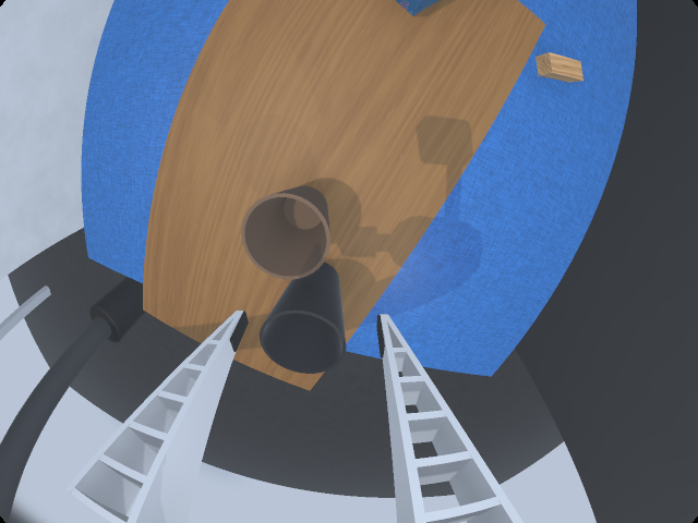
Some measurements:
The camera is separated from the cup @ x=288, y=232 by 26.7cm.
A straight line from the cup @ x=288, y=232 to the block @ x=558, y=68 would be 34.6cm long.
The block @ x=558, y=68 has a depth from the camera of 16.7cm.
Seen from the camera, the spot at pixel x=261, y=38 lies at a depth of 19.5cm.
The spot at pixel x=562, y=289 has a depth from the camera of 42.8cm.
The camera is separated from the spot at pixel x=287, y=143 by 24.6cm.
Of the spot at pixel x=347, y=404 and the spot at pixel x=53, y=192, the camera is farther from the spot at pixel x=347, y=404.
